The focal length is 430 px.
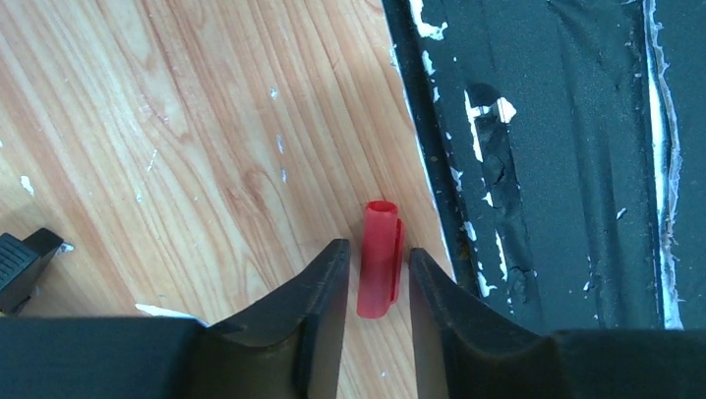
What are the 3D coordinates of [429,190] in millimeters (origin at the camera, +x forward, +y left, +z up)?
(141, -26, 3)

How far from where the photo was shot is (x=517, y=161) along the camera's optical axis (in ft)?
0.440

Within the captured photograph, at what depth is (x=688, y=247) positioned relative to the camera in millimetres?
135

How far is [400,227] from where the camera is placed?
14.5 cm

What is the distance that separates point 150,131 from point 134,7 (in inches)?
1.47

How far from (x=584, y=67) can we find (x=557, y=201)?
0.142 feet

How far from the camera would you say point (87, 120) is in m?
0.144

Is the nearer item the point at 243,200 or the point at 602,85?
the point at 602,85

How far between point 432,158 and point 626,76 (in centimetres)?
6.3

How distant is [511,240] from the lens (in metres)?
0.146

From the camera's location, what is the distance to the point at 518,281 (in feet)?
0.497

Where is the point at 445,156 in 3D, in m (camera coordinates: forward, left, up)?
(0.139, -0.031, 0.014)

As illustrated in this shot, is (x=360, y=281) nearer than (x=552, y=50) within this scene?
No

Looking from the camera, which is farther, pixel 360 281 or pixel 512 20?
pixel 360 281

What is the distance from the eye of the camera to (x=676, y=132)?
122 millimetres

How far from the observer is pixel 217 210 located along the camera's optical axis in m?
0.152

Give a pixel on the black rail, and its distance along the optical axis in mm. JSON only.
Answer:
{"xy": [565, 157], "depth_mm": 131}

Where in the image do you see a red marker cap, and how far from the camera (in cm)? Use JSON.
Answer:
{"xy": [381, 272], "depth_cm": 14.8}
